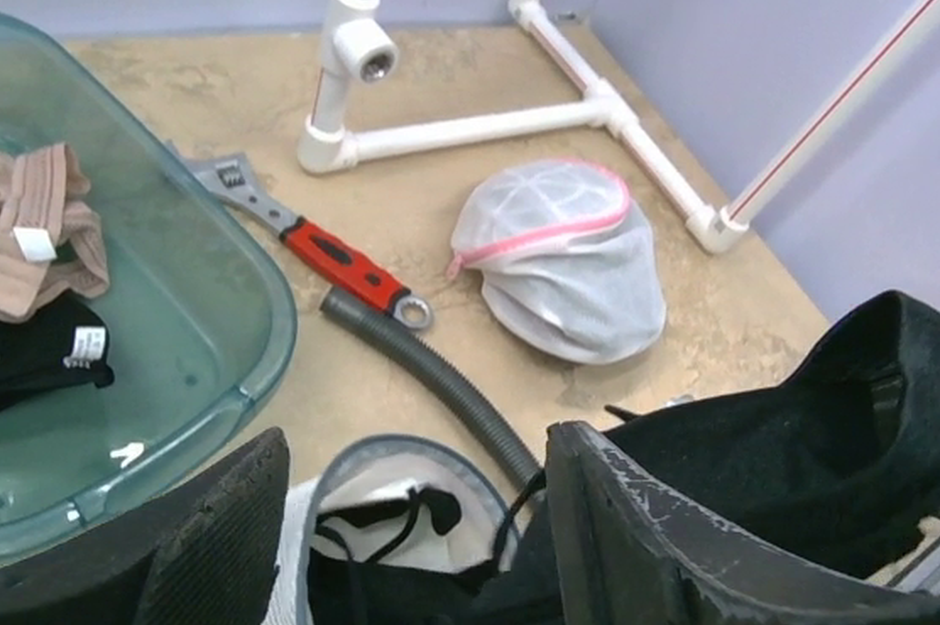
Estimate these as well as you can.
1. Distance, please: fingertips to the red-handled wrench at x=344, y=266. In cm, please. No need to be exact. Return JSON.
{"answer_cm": 43}
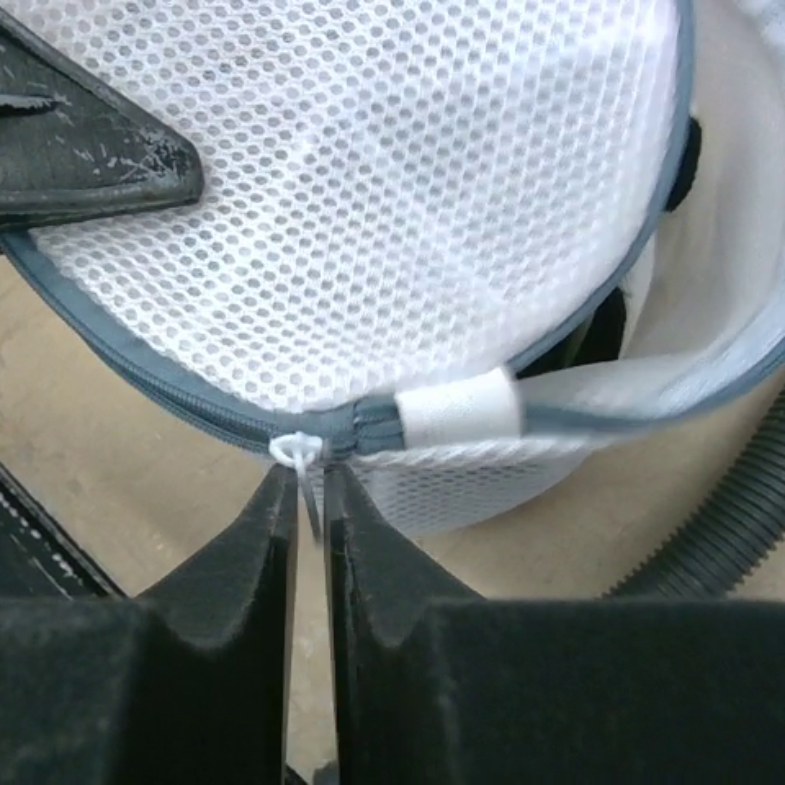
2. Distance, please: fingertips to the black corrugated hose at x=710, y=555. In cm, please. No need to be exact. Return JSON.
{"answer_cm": 14}
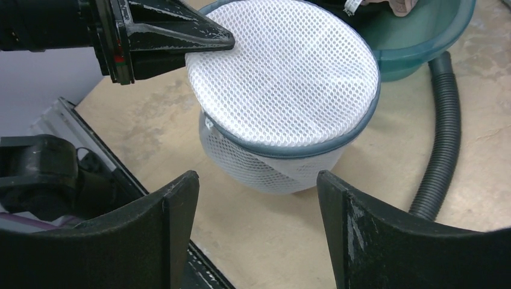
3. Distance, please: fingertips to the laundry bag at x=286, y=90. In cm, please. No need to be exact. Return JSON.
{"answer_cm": 8}
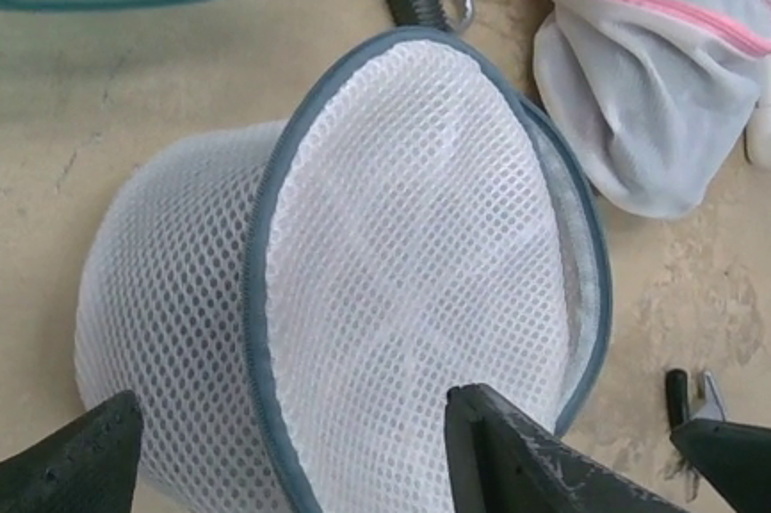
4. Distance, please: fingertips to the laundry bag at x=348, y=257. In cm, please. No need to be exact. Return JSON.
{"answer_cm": 7}
